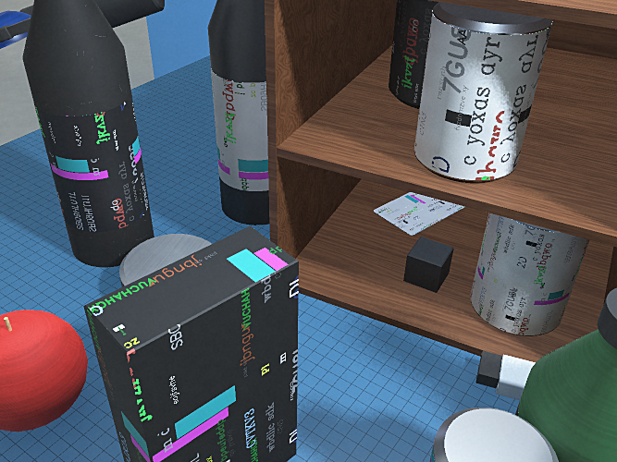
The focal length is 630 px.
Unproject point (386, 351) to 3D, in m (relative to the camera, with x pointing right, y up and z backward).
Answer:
(0.061, -0.094, -0.494)

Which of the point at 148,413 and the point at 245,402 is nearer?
the point at 148,413

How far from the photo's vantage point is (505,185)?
436 mm

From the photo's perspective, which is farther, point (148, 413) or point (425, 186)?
point (425, 186)

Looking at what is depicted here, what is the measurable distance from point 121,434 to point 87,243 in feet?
0.84

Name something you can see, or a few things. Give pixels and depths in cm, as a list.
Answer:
- box (204,356): 30.4 cm
- plug (503,373): 45.6 cm
- can (478,91): 39.4 cm

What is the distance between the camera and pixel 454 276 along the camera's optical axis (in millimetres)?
557

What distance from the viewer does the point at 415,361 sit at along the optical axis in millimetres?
486

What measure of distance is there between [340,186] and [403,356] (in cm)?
20.4

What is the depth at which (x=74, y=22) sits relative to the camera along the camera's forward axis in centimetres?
45.5

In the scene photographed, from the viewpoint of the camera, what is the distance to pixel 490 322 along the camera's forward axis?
1.649ft

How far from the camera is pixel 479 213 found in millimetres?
637

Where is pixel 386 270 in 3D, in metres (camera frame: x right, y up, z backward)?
(0.069, -0.035, -0.563)

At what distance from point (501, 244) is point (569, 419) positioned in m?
0.21

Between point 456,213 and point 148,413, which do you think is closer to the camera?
point 148,413

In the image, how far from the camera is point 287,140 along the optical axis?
1.581ft

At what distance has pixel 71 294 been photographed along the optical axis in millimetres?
541

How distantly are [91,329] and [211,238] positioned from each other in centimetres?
31.2
